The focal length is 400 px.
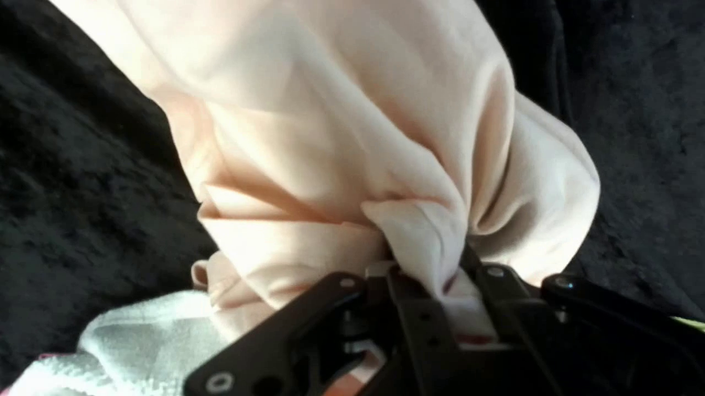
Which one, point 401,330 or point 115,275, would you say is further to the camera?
point 115,275

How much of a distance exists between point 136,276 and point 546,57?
0.794 ft

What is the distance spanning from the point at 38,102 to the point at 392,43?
17.2cm

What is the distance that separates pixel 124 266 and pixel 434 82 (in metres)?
0.20

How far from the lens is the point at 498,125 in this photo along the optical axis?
0.14 meters

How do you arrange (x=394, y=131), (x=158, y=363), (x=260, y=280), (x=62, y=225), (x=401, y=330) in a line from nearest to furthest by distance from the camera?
(x=401, y=330), (x=394, y=131), (x=260, y=280), (x=158, y=363), (x=62, y=225)

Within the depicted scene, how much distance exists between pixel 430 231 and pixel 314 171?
0.04 meters

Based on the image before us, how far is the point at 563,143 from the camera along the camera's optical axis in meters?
0.14

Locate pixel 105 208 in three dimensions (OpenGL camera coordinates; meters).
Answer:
(-0.132, -0.004, -0.214)

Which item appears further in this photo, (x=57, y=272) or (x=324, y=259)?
(x=57, y=272)

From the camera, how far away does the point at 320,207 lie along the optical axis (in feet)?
0.46

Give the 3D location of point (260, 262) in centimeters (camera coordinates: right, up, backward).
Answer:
(-3.4, -2.2, -14.4)

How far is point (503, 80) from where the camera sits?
13.3cm

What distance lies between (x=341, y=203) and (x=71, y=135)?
14.9 centimetres

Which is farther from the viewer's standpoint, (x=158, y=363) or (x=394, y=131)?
(x=158, y=363)

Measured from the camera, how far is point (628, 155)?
7.89 inches

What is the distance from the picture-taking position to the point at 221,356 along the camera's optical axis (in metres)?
0.09

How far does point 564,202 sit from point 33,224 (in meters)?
0.26

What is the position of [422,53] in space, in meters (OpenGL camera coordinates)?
(0.021, 0.047, -0.128)

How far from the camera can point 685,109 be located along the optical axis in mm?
190

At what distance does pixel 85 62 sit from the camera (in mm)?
182

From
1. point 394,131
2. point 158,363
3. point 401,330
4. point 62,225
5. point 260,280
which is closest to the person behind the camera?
point 401,330

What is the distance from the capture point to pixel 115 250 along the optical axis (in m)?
0.23
